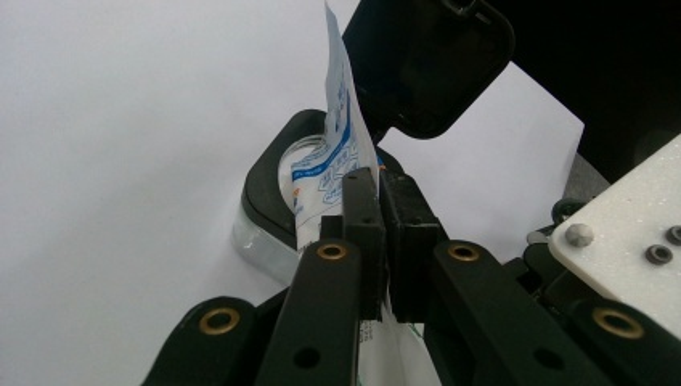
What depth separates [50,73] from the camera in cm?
23.2

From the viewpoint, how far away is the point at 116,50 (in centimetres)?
25.7

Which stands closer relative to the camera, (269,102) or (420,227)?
(420,227)

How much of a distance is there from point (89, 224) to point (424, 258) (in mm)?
206

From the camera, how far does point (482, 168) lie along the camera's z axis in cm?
34.4

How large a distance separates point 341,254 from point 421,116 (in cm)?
13.2

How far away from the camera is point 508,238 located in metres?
0.316

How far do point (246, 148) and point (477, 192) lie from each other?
0.213m

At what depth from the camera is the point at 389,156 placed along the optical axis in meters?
0.198

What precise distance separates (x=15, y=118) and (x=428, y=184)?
0.972 feet

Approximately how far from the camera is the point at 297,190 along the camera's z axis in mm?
161

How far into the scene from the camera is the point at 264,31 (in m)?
0.318

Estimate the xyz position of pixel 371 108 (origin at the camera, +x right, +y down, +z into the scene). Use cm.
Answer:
(1.7, -4.7, 19.4)

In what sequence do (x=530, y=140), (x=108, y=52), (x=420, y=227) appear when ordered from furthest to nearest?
(x=530, y=140) → (x=108, y=52) → (x=420, y=227)

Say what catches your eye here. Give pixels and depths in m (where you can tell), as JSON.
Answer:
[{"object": "bag", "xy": [338, 151]}, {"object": "open black container", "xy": [269, 188], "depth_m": 0.163}]

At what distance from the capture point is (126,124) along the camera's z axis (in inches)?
9.28

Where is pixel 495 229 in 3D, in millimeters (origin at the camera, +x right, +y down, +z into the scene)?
(141, 33, 316)
